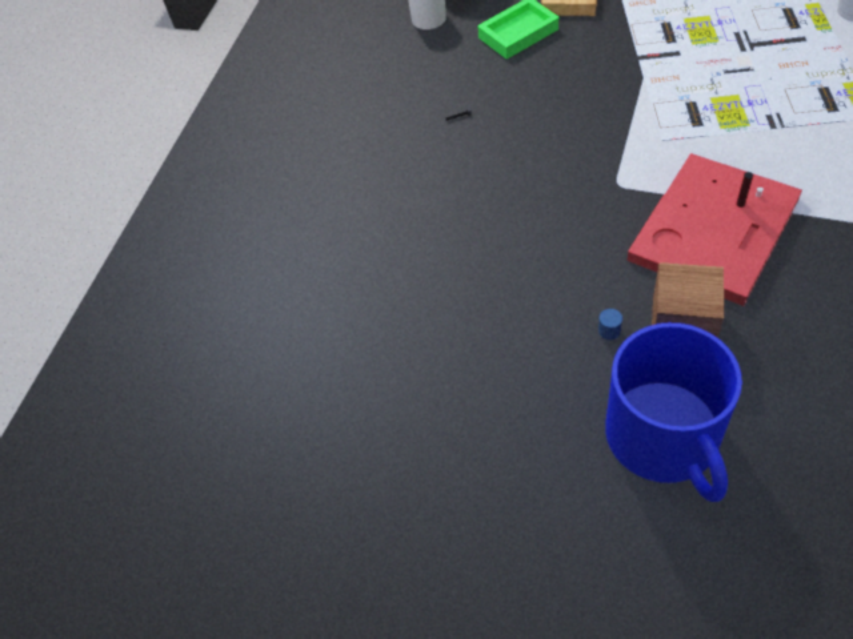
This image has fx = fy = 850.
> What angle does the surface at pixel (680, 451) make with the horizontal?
About 90 degrees.
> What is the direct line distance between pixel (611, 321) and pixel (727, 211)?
About 0.168 m.
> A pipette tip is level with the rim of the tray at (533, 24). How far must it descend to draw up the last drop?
About 0.010 m.
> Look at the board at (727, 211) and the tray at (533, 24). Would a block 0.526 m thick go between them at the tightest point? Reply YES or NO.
NO.
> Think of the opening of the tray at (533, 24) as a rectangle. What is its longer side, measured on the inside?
About 0.063 m.
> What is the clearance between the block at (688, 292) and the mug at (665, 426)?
About 0.034 m.
